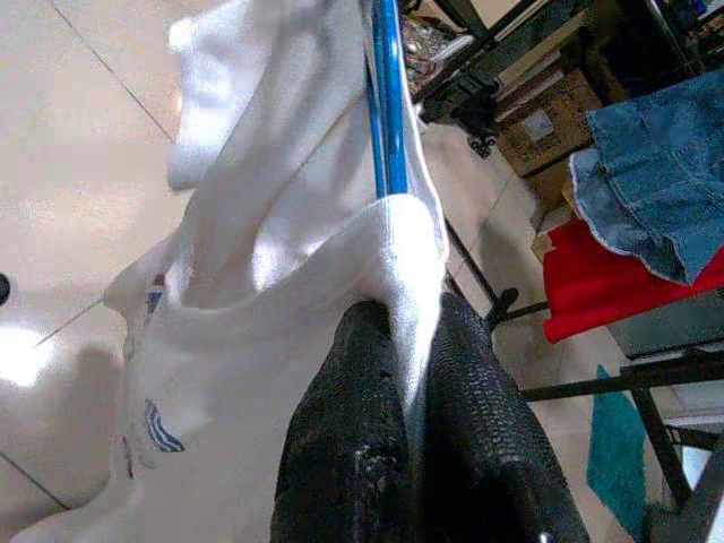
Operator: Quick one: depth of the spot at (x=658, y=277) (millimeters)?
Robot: 896
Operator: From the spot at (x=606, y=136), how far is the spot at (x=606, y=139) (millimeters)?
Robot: 9
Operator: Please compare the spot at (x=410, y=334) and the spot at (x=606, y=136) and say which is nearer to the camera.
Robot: spot at (x=410, y=334)
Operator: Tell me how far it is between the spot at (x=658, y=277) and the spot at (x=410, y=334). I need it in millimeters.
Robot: 1005
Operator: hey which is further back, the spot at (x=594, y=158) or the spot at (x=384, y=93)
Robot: spot at (x=594, y=158)
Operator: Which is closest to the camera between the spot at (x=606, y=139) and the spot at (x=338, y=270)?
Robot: spot at (x=338, y=270)
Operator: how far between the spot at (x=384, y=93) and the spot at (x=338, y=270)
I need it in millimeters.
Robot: 46
